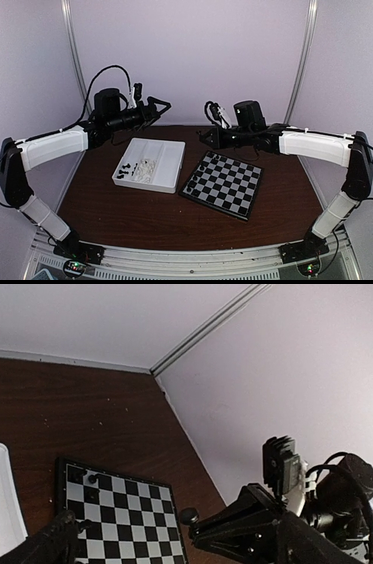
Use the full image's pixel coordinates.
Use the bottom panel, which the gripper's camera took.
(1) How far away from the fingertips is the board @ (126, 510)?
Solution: around 38.5 centimetres
